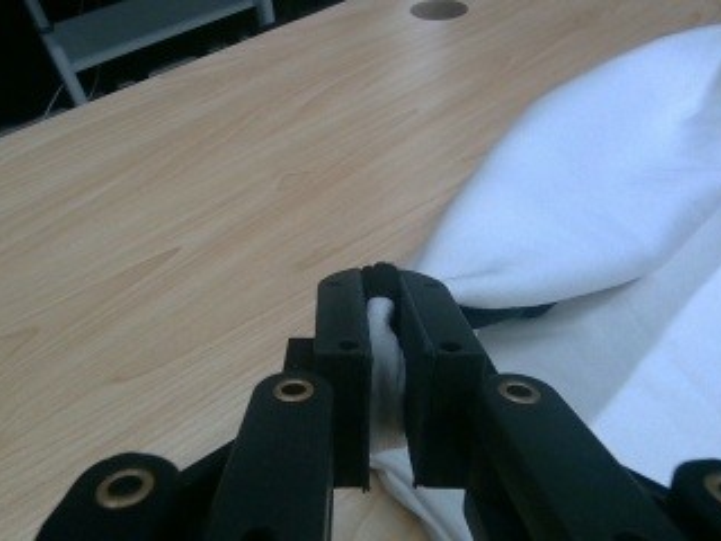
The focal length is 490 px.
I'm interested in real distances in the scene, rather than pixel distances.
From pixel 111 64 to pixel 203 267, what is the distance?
1.953 m

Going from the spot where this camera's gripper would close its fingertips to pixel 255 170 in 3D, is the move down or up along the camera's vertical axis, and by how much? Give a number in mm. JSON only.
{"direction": "up", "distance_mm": 66}

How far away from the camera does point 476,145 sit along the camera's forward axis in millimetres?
287

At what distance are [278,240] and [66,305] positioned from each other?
0.338 ft

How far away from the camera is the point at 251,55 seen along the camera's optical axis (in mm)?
394

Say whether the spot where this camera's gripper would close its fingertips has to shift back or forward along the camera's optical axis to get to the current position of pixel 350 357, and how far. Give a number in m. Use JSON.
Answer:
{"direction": "back", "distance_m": 0.039}

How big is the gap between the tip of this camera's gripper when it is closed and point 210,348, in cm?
10.9

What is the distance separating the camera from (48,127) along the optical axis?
33.2 cm

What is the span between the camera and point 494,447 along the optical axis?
65 mm

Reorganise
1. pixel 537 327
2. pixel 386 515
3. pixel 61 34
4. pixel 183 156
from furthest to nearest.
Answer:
pixel 61 34 → pixel 183 156 → pixel 537 327 → pixel 386 515

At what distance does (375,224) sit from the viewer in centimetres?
24.5

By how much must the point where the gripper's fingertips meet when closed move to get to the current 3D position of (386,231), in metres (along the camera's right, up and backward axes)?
(0.010, 0.027, -0.127)

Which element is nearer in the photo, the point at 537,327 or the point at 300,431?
the point at 300,431

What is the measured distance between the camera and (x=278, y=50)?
0.395 metres

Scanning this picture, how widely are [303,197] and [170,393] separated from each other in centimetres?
12.5

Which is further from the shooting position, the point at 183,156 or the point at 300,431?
the point at 183,156

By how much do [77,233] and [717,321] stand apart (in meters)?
0.295

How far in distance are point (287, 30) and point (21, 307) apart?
0.321 metres

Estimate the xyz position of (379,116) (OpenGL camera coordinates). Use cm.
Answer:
(1.2, 9.9, -31.6)

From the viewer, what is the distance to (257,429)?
0.202 ft

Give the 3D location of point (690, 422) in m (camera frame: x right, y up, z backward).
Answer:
(0.109, -0.050, -0.168)

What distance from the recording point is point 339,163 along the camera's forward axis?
282 mm

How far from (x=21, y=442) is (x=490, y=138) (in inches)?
10.76

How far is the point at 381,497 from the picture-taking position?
0.154 metres

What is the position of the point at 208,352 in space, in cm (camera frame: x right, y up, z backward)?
(-6.2, -3.4, -19.7)

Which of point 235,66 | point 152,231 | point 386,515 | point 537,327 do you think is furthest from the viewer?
point 235,66

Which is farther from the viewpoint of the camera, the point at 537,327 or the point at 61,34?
the point at 61,34
